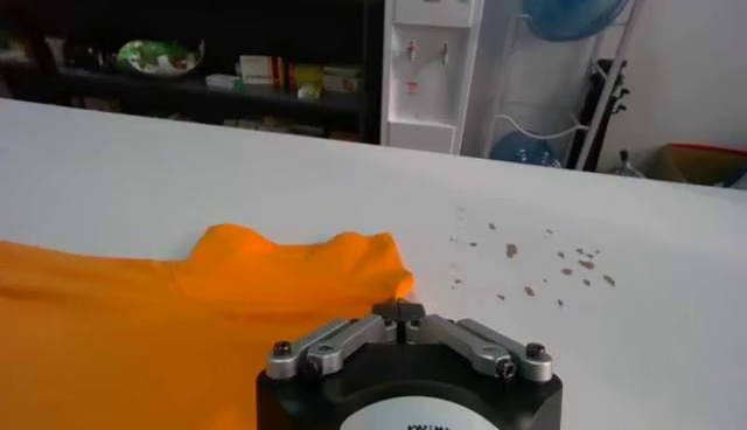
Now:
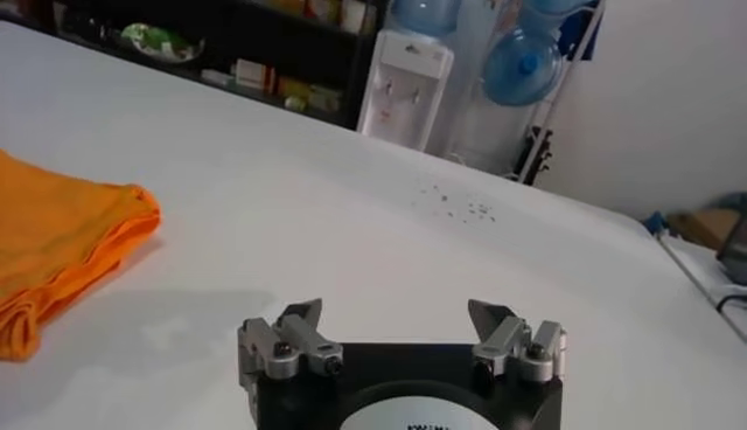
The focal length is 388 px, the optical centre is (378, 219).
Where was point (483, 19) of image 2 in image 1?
out of view
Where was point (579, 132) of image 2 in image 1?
[662, 54]
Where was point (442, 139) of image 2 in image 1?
[485, 98]
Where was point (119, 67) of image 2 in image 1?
[31, 117]
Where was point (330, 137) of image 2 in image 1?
[318, 163]
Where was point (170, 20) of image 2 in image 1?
[165, 29]
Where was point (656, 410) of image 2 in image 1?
out of view
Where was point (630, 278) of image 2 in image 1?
out of view
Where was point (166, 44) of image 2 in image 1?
[162, 58]
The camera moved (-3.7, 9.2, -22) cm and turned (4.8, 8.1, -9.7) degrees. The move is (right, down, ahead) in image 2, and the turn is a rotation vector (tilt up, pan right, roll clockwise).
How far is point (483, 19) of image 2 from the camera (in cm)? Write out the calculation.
In image 1: out of view, so can't triangulate
Estimated depth ≈ 147.2 cm
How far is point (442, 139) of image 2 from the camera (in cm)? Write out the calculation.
In image 1: (485, 98)
Lens distortion: small
Without the rotation = (485, 98) rotated by (-4.8, -8.1, 9.7) degrees = (442, 150)
Shift in y = 150 − 139 = 11 px
Pixels from centre = 150 − 219 = -69 px
Depth = (focal length × move down − pixels from centre × move ahead) / shift = (388 × 9.2 − (-69) × (-22)) / 11 = (3569.6 − 1518) / 11 = 2051.6 / 11 = 186.5 cm
